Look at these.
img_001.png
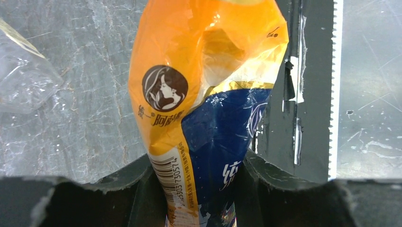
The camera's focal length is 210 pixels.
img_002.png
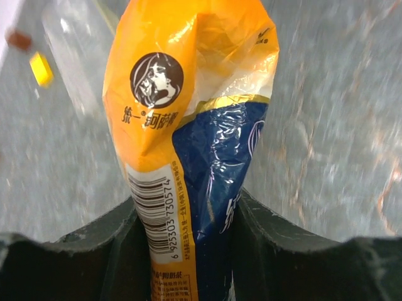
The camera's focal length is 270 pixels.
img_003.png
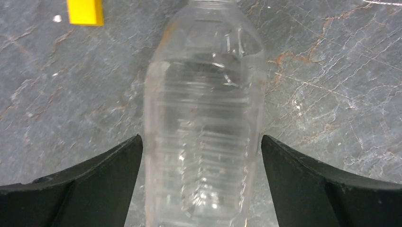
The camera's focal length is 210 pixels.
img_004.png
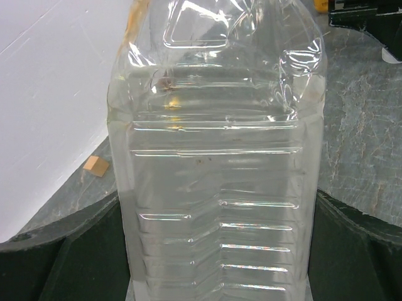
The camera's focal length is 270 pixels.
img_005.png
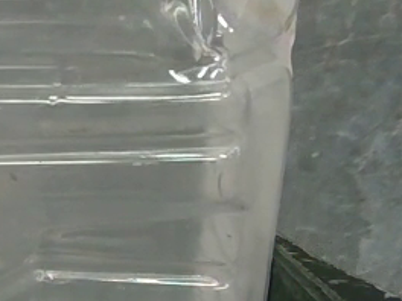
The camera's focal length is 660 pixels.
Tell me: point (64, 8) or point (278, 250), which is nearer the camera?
Looks like point (64, 8).
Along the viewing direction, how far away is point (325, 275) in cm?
About 11.1 cm.
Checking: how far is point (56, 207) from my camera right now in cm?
Approximately 8.8 cm.
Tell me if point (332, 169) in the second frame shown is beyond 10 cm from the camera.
yes
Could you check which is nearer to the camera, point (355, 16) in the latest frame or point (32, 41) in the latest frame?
It looks like point (32, 41) in the latest frame is nearer.
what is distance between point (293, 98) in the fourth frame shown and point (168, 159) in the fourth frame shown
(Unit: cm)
I'd say 4.6 cm.
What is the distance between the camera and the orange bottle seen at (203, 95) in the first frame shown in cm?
The depth is 7.2 cm.
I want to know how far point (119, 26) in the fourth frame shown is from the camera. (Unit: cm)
Point (119, 26) in the fourth frame shown sits about 60.0 cm away.
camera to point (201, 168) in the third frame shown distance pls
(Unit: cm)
Estimated at 20.7 cm.
